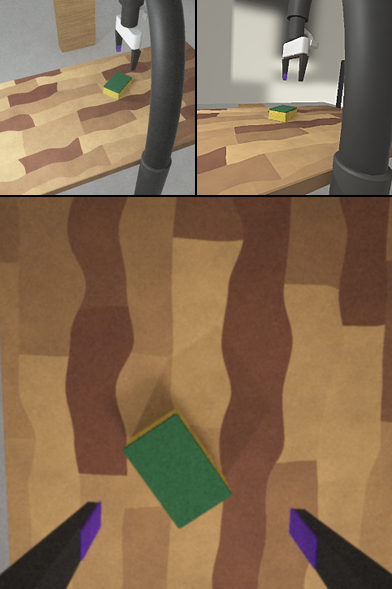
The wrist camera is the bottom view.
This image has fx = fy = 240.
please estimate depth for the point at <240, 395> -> 28 centimeters
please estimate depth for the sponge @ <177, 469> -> 24 centimeters
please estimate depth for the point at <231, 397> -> 28 centimeters
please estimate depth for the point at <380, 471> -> 30 centimeters
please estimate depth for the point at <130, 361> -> 26 centimeters
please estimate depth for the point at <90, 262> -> 25 centimeters
